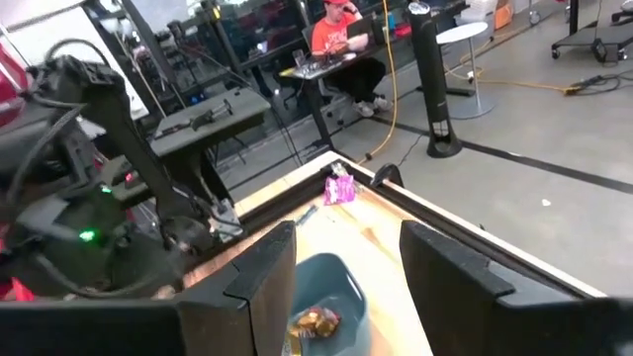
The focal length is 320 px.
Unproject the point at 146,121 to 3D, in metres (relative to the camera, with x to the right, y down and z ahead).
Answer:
(-1.546, -0.499, 2.788)

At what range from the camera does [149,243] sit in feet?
1.287

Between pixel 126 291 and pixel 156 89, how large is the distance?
3.140 metres

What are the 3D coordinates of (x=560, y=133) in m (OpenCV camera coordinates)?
(1.588, -0.295, 2.122)

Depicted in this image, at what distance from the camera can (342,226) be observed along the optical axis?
646 mm

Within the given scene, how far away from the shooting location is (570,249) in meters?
1.393

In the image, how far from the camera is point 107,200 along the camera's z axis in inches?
14.15

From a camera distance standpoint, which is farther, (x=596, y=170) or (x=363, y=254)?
(x=596, y=170)

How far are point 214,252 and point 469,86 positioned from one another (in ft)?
10.529

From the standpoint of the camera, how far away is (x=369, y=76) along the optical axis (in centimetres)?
331.6

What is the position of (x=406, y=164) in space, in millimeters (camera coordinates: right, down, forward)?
(637, -102, 2428)

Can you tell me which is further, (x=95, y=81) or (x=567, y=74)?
(x=567, y=74)

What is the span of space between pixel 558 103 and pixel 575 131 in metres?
0.475

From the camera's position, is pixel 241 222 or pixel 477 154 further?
pixel 477 154

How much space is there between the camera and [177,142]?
111.9cm

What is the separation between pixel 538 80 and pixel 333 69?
1938 millimetres

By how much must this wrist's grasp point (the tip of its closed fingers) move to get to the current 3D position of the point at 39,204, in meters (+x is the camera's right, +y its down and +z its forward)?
(-0.282, 0.007, 0.193)

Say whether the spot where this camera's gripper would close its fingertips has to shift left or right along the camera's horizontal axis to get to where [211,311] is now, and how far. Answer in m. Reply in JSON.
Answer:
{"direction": "left", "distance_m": 0.025}

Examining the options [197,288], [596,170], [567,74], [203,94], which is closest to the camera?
[197,288]

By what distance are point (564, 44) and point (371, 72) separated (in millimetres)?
1836

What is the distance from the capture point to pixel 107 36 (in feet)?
8.861

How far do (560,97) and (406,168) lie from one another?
4.549 ft

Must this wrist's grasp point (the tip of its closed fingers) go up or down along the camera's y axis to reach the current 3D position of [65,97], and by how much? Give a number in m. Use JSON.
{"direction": "up", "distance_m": 0.122}

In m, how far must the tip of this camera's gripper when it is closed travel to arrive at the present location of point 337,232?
0.533

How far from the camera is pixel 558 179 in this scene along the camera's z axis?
1773 millimetres

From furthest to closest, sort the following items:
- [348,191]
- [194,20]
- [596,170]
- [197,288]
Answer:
[596,170] → [194,20] → [348,191] → [197,288]

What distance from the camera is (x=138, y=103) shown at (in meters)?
2.700
